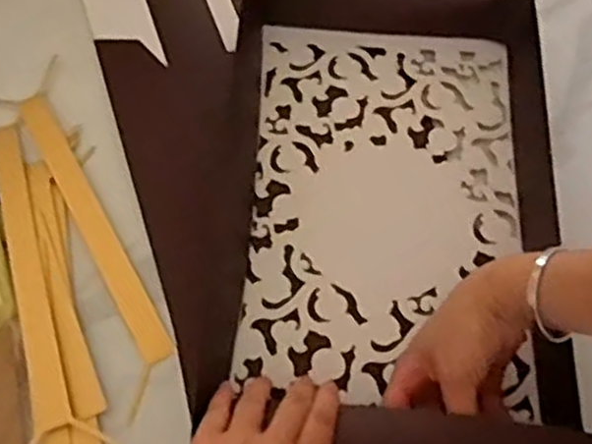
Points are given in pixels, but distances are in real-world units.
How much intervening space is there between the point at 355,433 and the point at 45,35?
47.4 cm

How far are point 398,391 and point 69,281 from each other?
0.894ft

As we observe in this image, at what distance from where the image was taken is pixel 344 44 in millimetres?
706

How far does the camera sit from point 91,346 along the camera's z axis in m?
0.592

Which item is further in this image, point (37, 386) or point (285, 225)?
point (285, 225)

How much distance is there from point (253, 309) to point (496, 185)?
22.8 centimetres

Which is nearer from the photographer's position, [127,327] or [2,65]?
[127,327]

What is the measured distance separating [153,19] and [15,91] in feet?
0.487

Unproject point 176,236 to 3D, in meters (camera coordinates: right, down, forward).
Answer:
(-0.099, 0.011, 0.631)

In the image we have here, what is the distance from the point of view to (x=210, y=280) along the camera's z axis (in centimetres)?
61.5

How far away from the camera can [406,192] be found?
0.641 meters

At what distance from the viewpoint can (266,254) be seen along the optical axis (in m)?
0.623

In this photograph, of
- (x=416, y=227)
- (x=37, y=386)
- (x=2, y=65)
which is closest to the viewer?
(x=37, y=386)

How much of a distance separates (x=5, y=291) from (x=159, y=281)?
119 millimetres

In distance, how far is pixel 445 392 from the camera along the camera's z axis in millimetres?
525

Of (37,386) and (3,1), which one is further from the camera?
(3,1)

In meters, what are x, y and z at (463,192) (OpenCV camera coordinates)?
(0.140, -0.026, 0.641)

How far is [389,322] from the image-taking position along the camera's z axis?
597mm

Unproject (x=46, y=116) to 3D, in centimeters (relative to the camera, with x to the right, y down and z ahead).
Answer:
(-22.8, -9.7, 68.6)

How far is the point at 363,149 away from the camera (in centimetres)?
65.9

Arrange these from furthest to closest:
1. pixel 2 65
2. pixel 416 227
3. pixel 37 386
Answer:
pixel 2 65
pixel 416 227
pixel 37 386

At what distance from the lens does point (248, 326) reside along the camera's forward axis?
23.58 inches

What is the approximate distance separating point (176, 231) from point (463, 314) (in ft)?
0.802
